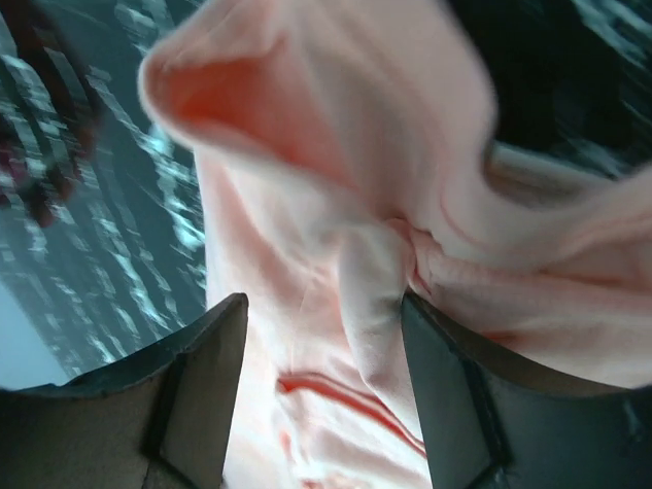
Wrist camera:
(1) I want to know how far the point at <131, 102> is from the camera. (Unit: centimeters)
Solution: Approximately 18.9 centimeters.
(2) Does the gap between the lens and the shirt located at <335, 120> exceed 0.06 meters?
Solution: Yes.
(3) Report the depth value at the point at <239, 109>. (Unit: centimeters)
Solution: Approximately 13.5 centimeters.
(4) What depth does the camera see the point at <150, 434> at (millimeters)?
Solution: Approximately 68 millimeters.
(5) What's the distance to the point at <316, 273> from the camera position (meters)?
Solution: Approximately 0.158 meters.
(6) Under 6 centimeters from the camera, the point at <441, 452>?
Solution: No.
